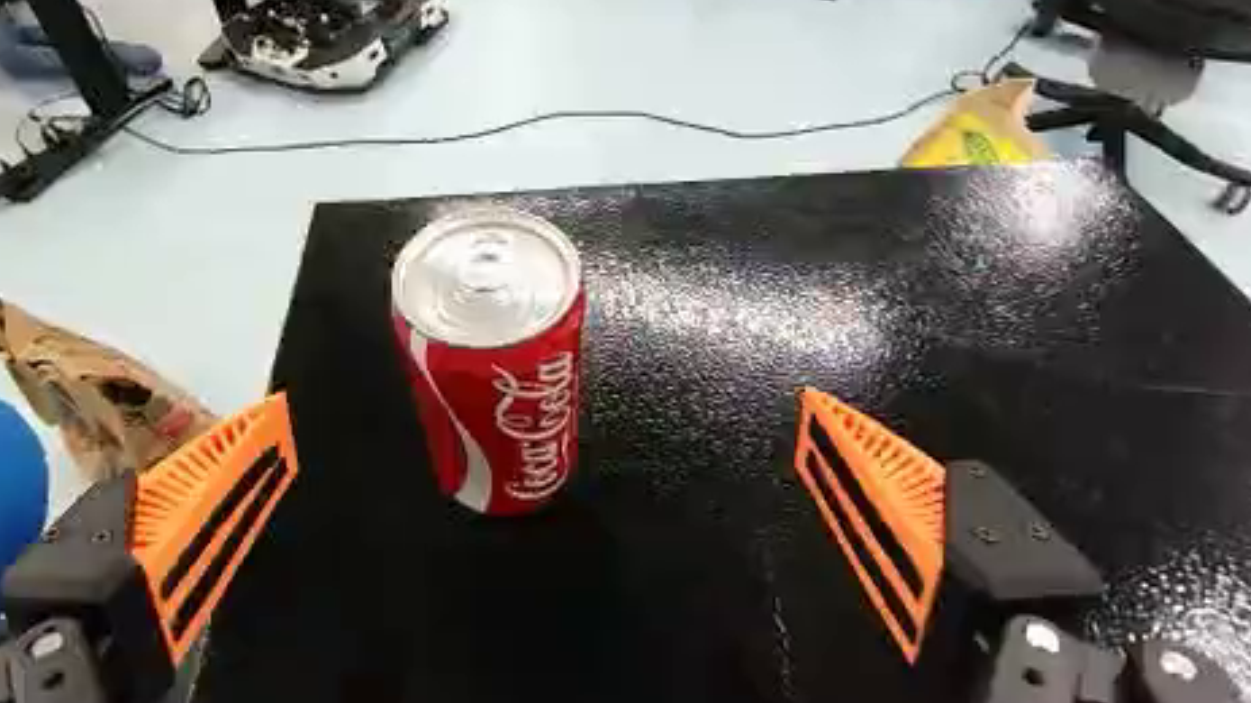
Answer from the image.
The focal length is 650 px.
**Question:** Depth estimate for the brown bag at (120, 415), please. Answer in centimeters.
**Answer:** 87.1 cm

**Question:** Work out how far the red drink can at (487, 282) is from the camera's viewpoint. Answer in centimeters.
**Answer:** 19.0 cm

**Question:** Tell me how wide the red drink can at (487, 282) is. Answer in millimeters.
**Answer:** 51 mm

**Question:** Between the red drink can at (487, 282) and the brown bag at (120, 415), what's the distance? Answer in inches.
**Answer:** 35.4 in

